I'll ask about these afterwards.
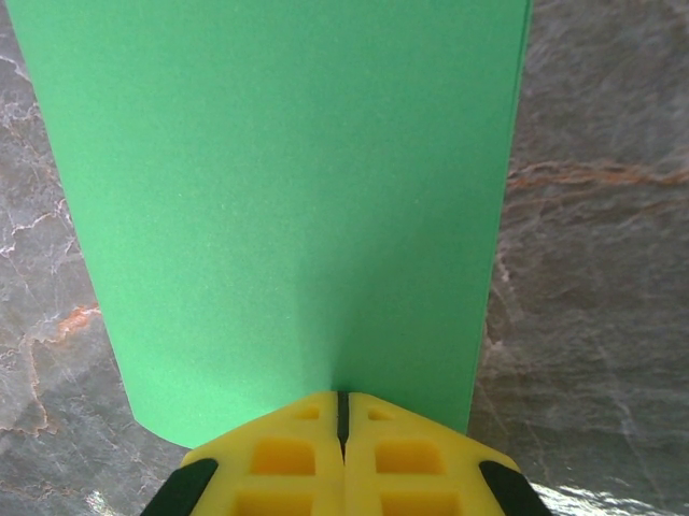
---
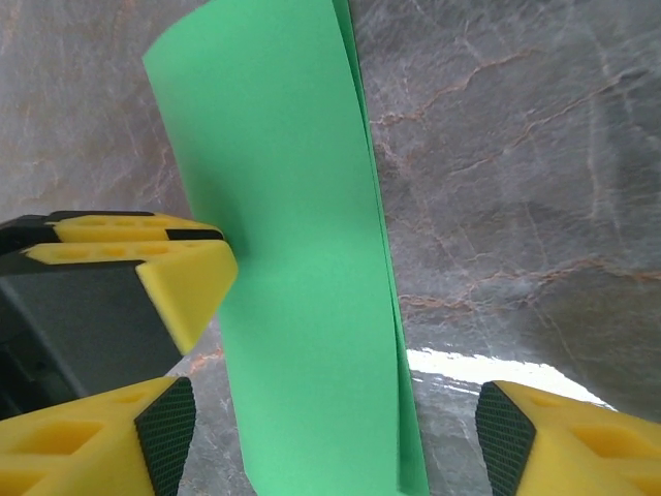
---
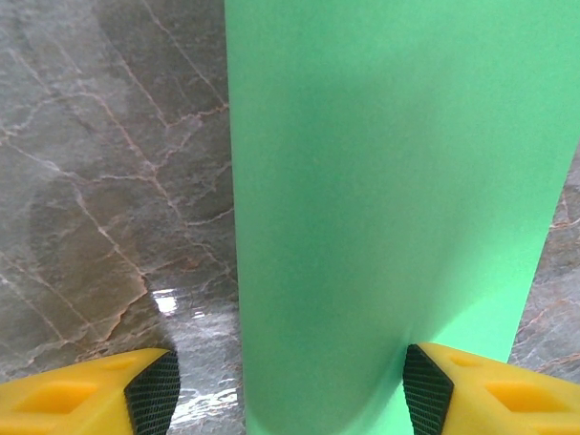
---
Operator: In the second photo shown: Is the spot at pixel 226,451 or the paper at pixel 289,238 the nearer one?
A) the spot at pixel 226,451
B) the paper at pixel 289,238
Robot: B
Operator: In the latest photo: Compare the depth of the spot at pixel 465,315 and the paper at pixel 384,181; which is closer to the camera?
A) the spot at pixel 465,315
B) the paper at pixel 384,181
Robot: B
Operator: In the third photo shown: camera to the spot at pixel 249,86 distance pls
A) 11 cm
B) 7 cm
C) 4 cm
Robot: B
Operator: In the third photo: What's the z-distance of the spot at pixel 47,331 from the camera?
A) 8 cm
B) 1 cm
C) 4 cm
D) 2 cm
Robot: A
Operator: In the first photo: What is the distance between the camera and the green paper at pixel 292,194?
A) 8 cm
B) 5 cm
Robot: A
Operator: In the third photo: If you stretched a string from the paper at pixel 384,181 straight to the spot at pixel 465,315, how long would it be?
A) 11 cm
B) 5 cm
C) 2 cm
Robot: B
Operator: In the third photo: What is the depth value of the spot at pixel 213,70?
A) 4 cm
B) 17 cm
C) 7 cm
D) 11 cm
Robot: C
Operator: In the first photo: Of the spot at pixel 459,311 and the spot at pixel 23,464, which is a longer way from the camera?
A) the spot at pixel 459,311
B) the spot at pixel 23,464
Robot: B
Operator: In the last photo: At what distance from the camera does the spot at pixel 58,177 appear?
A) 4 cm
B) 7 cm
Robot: B
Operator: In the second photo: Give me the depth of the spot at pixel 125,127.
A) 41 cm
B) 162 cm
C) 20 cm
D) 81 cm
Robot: C
